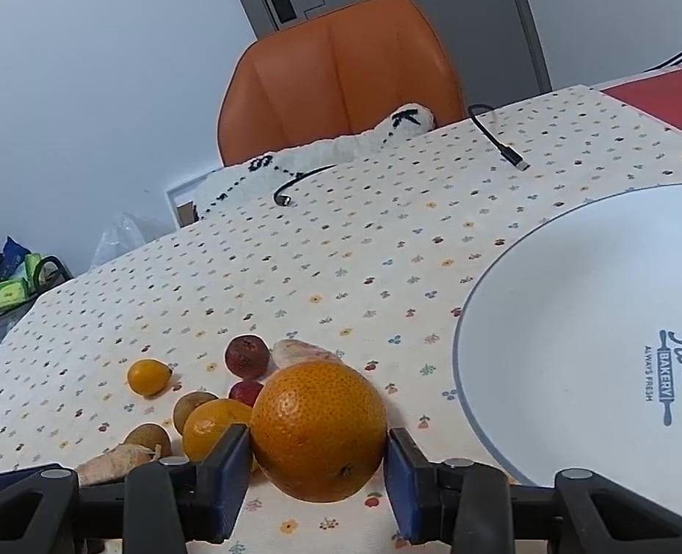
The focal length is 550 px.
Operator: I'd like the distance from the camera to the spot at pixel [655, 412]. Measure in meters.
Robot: Roughly 0.18 m from the viewpoint.
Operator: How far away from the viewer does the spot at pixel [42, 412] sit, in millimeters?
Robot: The spot at pixel [42, 412] sits about 366 mm away.
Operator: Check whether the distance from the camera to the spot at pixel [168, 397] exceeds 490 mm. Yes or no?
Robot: No
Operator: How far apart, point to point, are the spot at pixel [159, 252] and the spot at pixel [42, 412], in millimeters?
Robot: 253 mm or so.
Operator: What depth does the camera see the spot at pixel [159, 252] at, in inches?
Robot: Approximately 23 in.
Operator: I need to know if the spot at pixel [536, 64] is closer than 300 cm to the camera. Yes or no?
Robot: Yes
